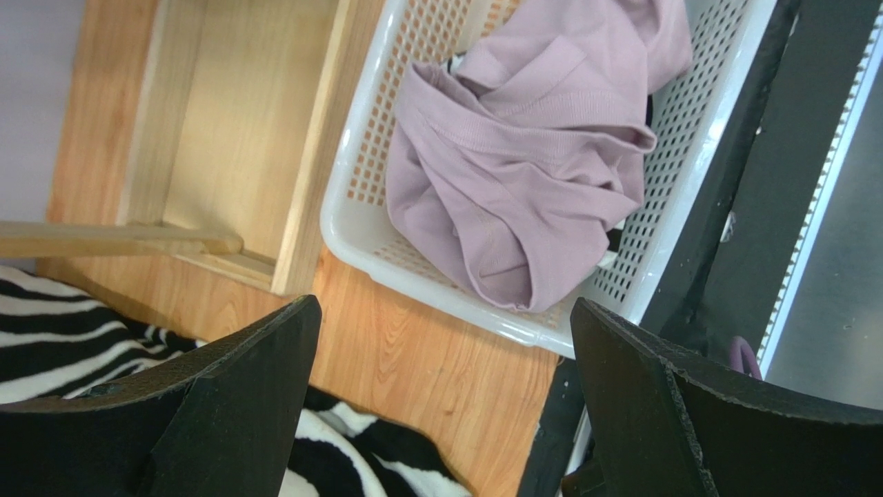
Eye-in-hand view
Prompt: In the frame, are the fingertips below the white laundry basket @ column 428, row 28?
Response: yes

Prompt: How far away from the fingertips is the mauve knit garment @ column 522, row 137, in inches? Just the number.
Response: 7.4

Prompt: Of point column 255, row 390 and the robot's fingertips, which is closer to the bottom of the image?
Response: point column 255, row 390

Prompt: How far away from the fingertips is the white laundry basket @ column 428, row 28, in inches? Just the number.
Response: 12.8

